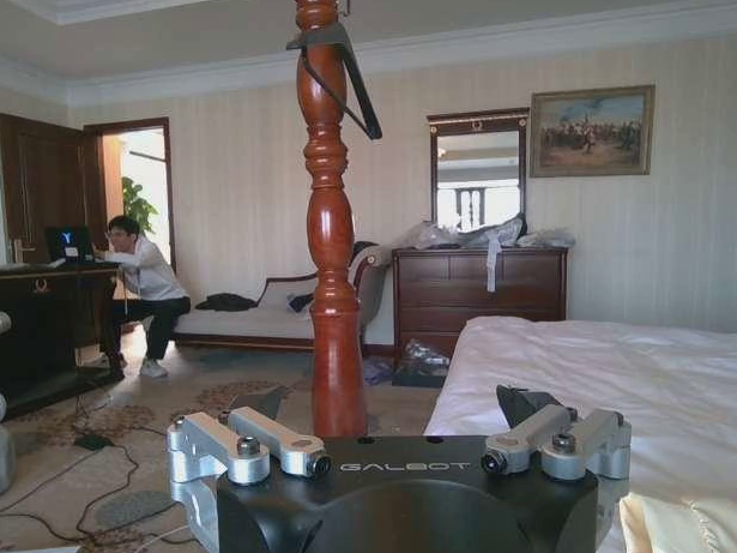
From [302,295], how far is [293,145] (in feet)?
4.237

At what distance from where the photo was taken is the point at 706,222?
10.859 feet

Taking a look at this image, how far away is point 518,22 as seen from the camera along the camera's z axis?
3.451m

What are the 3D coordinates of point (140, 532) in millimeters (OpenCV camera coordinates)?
(-745, 836, 1506)

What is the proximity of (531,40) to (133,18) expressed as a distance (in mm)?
2838

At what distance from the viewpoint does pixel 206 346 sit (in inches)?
161.24

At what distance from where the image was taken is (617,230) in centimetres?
345.6

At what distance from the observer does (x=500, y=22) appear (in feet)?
11.302

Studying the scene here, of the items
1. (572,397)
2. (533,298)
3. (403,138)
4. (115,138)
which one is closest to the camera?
(572,397)

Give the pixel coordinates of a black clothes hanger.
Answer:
(345, 71)

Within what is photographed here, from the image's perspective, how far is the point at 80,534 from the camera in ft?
4.925

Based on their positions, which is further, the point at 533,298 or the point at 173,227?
the point at 173,227

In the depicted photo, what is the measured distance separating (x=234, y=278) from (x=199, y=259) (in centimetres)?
39.3

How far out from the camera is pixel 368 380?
3128mm

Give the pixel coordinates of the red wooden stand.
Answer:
[330,269]

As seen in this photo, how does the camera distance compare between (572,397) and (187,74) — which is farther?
(187,74)

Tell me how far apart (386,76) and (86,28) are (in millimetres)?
2217

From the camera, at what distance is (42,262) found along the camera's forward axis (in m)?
4.088

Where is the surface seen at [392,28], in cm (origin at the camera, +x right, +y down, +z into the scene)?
(17.7, -183.3, 351.5)
